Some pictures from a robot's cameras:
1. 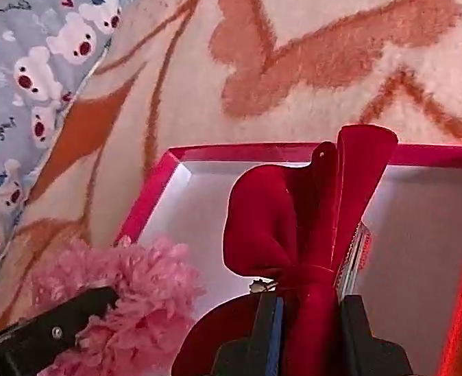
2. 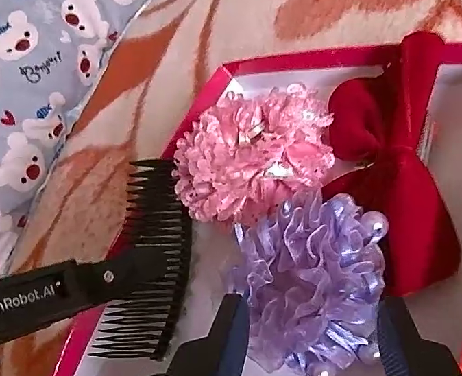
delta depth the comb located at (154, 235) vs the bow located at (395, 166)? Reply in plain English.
Around 8.7 cm deeper.
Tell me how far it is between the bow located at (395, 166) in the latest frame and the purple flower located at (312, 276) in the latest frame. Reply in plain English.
I get 5.7 cm.
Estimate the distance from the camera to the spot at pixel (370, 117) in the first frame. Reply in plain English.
That's 23.7 cm.
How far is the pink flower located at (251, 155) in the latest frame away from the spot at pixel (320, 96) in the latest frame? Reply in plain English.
approx 6.1 cm
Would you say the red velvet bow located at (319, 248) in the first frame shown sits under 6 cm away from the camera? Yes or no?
no
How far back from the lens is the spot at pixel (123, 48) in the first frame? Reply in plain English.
It's about 51.7 cm away.
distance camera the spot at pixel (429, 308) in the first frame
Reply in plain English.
About 15.2 cm from the camera.
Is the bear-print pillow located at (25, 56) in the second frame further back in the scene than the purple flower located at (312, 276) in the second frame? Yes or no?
yes
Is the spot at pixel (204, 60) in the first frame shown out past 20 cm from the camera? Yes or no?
yes
